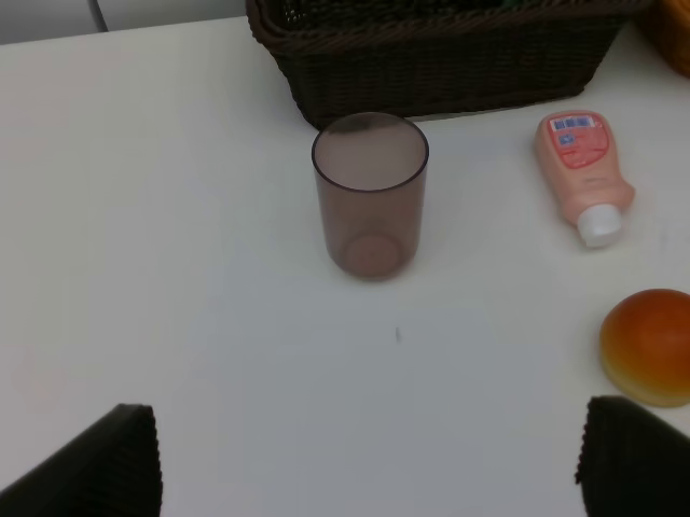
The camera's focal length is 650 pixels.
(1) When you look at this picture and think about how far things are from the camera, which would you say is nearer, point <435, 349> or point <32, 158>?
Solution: point <435, 349>
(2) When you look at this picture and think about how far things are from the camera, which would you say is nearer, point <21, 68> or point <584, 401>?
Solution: point <584, 401>
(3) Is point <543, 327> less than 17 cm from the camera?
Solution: No
